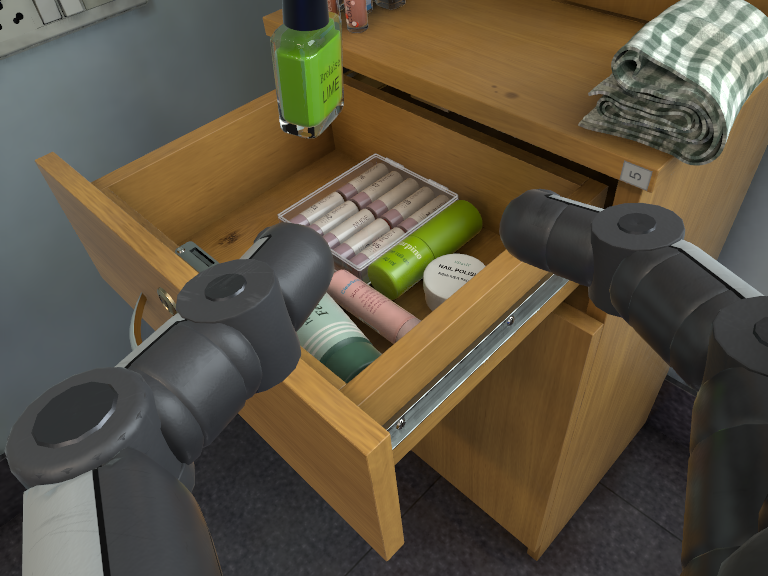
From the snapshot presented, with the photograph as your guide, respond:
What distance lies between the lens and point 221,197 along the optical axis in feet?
1.747

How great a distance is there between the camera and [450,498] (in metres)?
0.905

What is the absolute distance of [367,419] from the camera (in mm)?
278

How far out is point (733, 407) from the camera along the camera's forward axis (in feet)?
0.252

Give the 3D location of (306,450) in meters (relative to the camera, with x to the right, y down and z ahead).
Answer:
(-0.044, 0.092, 0.342)

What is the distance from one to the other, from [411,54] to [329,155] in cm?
15.5

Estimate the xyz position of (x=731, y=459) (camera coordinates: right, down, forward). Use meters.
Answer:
(0.041, 0.020, 0.071)

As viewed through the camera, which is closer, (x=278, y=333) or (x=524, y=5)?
(x=278, y=333)

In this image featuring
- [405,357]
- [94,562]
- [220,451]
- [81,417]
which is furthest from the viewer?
[220,451]

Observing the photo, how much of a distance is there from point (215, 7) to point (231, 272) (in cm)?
78.5

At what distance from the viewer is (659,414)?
3.057 feet

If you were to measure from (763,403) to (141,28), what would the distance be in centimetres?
81.2

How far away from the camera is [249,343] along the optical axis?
11.0 cm

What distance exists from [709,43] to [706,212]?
221mm

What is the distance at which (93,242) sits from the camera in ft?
1.544

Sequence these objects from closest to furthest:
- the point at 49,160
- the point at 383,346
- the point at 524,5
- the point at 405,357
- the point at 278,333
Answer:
1. the point at 278,333
2. the point at 405,357
3. the point at 383,346
4. the point at 49,160
5. the point at 524,5

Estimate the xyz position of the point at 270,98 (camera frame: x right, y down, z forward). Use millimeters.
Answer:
(-99, -165, 526)

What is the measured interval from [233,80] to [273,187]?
1.212ft

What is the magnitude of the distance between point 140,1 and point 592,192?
0.591m

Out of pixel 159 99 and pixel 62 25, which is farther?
pixel 159 99

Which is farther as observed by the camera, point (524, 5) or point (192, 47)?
point (192, 47)

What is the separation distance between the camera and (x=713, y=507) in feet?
0.225

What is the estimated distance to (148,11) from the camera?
0.731 meters
